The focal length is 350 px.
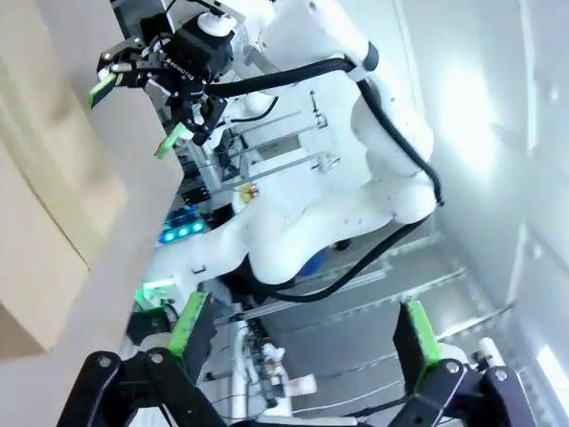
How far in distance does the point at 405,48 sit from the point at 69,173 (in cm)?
334.0

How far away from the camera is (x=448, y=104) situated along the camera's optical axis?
8.829ft

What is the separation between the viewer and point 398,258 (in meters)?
3.79

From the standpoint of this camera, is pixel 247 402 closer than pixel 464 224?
Yes

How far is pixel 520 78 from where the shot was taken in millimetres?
1675

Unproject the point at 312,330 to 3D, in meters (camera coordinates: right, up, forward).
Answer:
(0.290, -1.195, 3.403)

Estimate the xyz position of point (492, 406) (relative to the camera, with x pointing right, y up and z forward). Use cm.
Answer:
(6.4, -5.9, 8.2)

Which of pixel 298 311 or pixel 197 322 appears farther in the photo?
pixel 298 311

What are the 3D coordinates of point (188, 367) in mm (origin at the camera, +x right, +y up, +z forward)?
(-33, -53, 110)

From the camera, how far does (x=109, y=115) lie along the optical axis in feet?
1.98

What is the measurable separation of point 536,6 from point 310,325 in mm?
3334

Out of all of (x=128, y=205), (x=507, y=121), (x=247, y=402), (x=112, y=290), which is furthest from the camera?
(x=507, y=121)

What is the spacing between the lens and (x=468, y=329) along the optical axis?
2.97 metres

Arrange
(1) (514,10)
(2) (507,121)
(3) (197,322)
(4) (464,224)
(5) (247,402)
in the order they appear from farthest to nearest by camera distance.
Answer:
(4) (464,224) > (2) (507,121) > (1) (514,10) > (5) (247,402) > (3) (197,322)

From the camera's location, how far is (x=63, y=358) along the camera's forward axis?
32.2 centimetres

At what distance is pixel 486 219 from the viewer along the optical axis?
106.05 inches

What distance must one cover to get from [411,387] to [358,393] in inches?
128.29

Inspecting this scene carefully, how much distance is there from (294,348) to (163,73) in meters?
3.33

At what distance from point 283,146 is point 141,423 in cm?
196.2

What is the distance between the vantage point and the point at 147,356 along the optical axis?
99 millimetres

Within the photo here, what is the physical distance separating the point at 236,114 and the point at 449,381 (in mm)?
1823

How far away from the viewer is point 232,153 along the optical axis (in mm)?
2360
